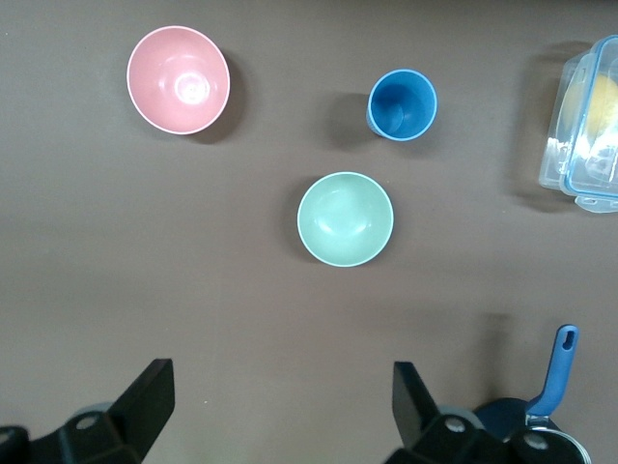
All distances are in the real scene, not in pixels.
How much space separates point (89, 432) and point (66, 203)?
1.888 feet

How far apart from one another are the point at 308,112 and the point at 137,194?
288 millimetres

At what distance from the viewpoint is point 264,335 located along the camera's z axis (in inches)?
24.13

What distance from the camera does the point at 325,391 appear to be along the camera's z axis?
2.075 feet

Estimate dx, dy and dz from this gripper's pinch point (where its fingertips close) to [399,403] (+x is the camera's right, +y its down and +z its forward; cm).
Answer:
(4.3, 0.3, -2.7)

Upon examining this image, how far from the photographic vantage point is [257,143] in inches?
21.96

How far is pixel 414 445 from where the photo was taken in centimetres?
9.6

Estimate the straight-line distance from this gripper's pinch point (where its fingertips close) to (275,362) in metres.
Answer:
0.486

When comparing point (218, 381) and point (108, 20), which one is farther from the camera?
point (218, 381)

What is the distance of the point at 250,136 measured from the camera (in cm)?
55.6

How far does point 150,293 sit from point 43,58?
0.376 metres

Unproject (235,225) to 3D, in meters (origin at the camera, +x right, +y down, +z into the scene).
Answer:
(-0.118, -0.012, 0.580)

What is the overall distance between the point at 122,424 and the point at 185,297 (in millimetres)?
510

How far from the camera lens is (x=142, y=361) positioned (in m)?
0.619

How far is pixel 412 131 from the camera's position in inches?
18.95

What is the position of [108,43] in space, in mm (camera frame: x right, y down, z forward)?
(-291, -273, 530)

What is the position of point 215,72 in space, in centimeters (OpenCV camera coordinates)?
(-13.3, -22.3, 51.7)

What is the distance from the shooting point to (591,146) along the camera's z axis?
510 millimetres

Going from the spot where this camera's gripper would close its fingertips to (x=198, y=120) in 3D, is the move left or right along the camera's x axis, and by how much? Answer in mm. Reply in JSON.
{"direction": "left", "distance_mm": 151}

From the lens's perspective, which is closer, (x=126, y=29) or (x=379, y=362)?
(x=126, y=29)

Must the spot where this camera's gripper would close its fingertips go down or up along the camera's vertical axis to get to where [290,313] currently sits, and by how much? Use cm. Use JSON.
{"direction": "down", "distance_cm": 7.0}

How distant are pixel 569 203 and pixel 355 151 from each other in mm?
345

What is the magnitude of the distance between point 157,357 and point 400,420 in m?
0.578

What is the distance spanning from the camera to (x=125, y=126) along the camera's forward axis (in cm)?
55.1

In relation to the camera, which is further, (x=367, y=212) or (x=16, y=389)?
(x=16, y=389)
